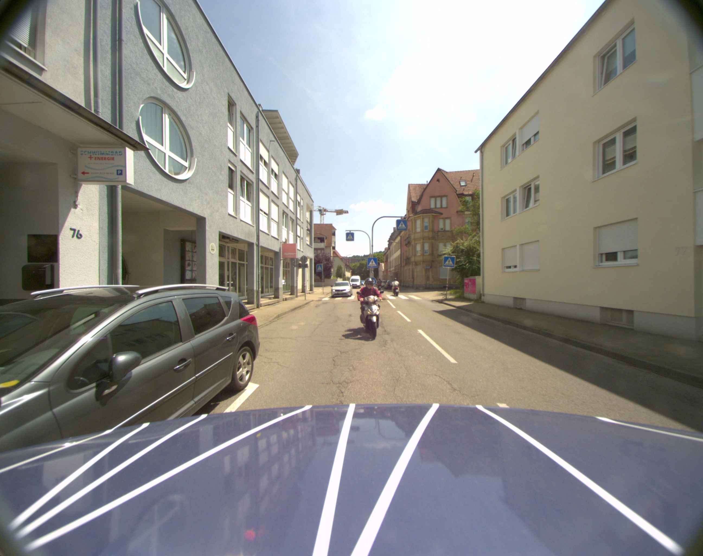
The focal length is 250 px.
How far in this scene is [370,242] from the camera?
24.6 meters

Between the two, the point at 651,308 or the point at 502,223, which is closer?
the point at 651,308

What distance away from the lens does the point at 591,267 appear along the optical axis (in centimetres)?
803

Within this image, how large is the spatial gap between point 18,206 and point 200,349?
4.79m

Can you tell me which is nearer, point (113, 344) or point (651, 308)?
point (113, 344)

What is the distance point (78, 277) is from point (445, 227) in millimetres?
36082

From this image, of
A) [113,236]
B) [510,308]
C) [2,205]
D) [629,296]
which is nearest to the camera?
[2,205]

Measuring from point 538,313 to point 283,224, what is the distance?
15912mm

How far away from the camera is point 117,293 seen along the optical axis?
216 inches

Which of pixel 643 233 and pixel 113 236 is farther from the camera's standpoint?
pixel 643 233

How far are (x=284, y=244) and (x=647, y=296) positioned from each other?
56.3ft

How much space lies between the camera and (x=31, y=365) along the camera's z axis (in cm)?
242

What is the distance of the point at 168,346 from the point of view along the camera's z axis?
2.38 meters

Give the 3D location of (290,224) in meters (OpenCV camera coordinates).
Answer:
(-4.90, -4.40, 19.29)

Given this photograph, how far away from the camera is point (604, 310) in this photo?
7.62 meters

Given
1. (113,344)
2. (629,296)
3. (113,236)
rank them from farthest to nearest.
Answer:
(629,296) → (113,236) → (113,344)

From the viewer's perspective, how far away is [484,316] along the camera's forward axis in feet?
35.6

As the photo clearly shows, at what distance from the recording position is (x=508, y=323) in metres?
9.10

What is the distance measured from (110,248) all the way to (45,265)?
1126mm

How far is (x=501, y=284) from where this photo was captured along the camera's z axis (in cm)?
1342

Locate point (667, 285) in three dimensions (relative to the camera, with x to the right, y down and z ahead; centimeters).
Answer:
(769, 11, 604)

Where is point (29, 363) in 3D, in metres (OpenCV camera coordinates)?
(-3.11, 0.80, 2.38)

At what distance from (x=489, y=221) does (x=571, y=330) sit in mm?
8566
